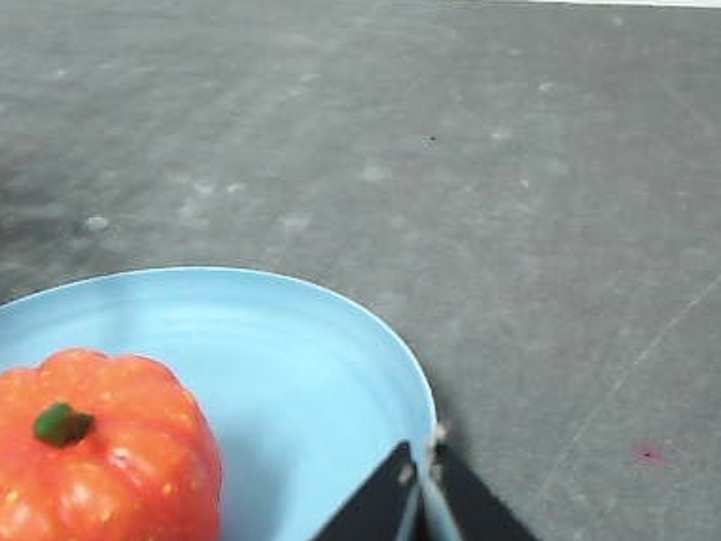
From this vantage point, how far off is point (x=337, y=146)?
[A] 37.2 inches
[B] 69.8 inches
[C] 19.8 inches
[C]
Which is further off, point (x=334, y=2) or point (x=402, y=174)?
[A] point (x=334, y=2)
[B] point (x=402, y=174)
[A]
Quick one: depth of point (x=610, y=314)?
[A] 13.7 inches
[B] 21.1 inches
[A]
Please tell me the depth of point (x=118, y=316) as seen from the camera.
[A] 6.5 inches
[B] 13.7 inches
[B]
distance camera point (x=597, y=411)
[A] 11.8 inches
[B] 5.6 inches
[A]
Need depth of point (x=570, y=174) from the camera.
[A] 17.9 inches
[B] 48.4 inches
[C] 10.9 inches
[D] 29.5 inches
[A]
